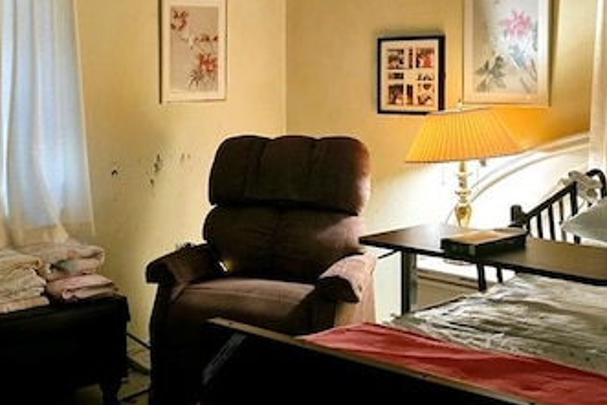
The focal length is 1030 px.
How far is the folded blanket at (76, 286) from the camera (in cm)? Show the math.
Opposite edges: (46, 292), (113, 282)
True span ≈ 27.7 cm
Span in pixels = sqrt((113 - 46)^2 + (292 - 282)^2) = 68 px
Distance from the camera = focal length * true span / span in pixels = 1030 * 27.7 / 68 = 419.6 cm
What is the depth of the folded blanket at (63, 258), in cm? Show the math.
Opposite edges: (34, 262), (104, 252)
True span ≈ 29.8 cm
Span in pixels = sqrt((104 - 34)^2 + (262 - 252)^2) = 71 px
Distance from the camera = focal length * true span / span in pixels = 1030 * 29.8 / 71 = 432.3 cm
